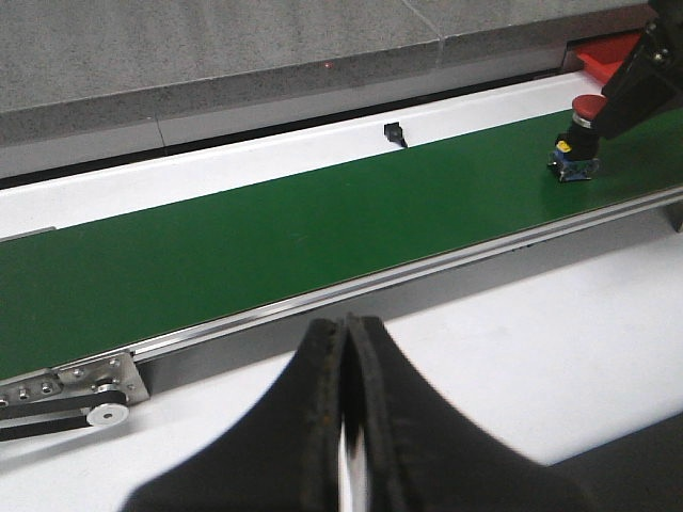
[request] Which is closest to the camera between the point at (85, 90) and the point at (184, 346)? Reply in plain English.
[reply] That would be the point at (184, 346).
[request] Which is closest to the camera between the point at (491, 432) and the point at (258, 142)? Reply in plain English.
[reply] That would be the point at (491, 432).
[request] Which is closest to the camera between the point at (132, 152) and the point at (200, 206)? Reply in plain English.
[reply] That would be the point at (200, 206).
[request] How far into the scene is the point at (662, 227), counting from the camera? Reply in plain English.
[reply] The depth is 55 centimeters.
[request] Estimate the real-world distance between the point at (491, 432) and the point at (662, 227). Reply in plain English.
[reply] About 31 centimeters, straight-line.
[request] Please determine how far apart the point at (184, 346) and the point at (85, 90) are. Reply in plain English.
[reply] I'd say 35 centimeters.
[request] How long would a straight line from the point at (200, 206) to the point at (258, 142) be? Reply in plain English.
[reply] Best guess: 22 centimeters.
